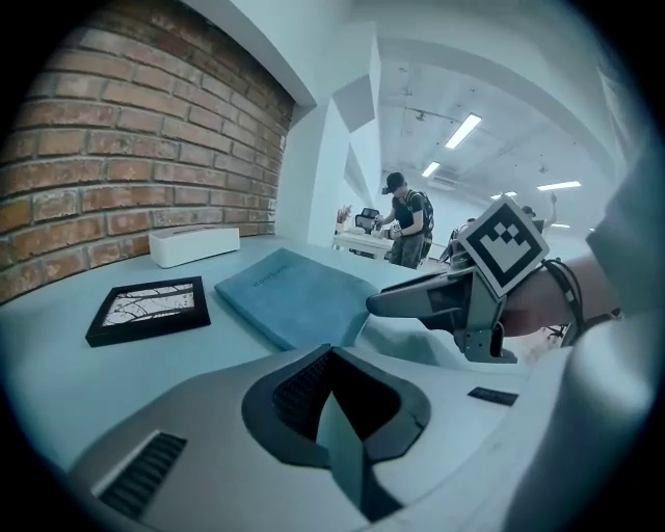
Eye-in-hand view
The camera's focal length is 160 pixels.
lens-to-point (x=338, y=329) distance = 175 mm
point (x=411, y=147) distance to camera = 3249 mm
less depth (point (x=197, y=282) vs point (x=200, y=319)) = point (x=200, y=319)
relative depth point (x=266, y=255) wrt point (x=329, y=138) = -235 mm
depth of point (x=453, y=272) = 131 mm
